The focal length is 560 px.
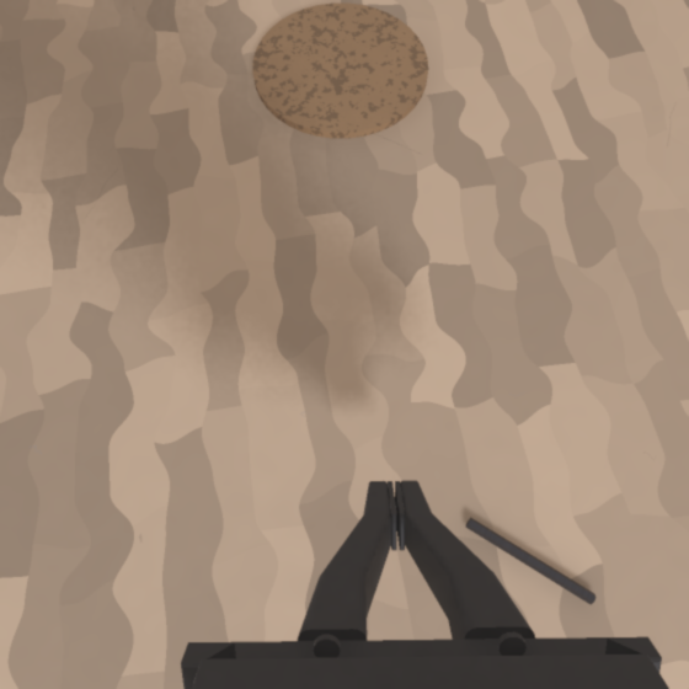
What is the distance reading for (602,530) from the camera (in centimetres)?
20.2

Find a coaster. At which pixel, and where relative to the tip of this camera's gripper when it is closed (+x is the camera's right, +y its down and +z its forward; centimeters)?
(340, 70), offset (-1.7, -18.5, 11.0)

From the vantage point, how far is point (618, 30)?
29.8cm

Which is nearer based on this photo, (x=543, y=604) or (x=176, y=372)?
(x=543, y=604)

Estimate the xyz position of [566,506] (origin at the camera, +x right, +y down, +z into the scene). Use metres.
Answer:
(0.081, 0.059, 0.205)

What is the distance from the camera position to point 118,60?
28.9cm

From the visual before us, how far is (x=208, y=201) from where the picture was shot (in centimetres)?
25.6

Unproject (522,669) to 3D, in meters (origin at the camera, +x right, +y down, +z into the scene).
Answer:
(0.030, 0.054, 0.094)

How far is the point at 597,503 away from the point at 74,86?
0.306 metres

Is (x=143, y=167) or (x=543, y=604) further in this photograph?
(x=143, y=167)

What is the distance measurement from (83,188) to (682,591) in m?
0.293

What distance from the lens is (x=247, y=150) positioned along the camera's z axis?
0.267 metres

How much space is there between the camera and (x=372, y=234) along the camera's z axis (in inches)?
9.83

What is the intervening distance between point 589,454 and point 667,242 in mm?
106

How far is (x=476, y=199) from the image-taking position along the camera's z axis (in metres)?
0.257

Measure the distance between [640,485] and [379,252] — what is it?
0.138m

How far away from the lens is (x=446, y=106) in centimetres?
27.8
